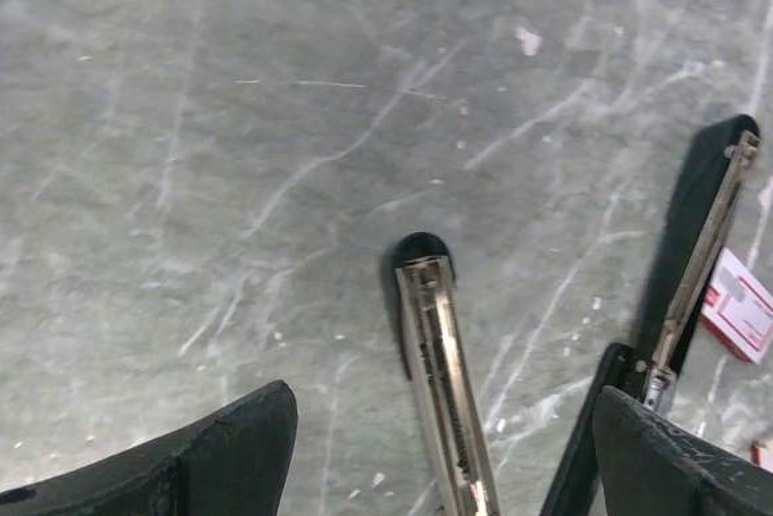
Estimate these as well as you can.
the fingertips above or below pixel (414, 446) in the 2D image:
Above
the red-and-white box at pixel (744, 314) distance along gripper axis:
0.138 metres
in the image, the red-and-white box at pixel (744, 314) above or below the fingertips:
Above
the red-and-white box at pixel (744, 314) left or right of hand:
Right
